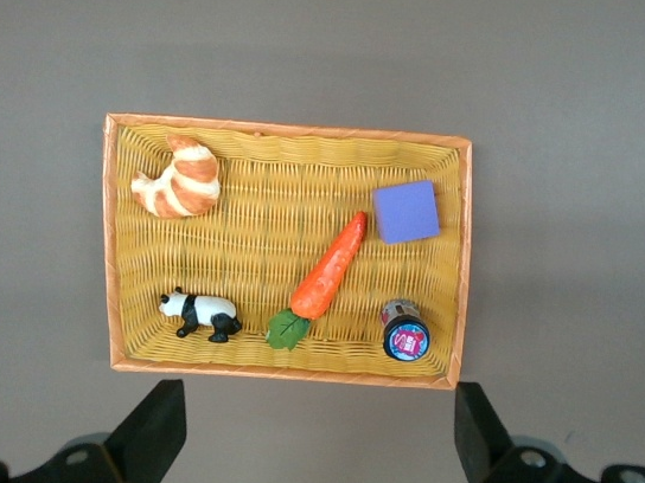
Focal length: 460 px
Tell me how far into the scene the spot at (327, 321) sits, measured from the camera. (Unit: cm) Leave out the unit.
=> 57.1
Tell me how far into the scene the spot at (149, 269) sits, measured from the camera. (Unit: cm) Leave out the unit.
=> 56.4
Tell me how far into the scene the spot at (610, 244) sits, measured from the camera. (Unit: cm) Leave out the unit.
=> 55.6
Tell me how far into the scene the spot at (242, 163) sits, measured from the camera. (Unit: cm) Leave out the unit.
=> 55.5
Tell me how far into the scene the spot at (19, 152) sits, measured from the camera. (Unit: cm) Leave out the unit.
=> 56.7
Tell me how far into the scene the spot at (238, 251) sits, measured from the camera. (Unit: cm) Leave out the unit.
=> 56.7
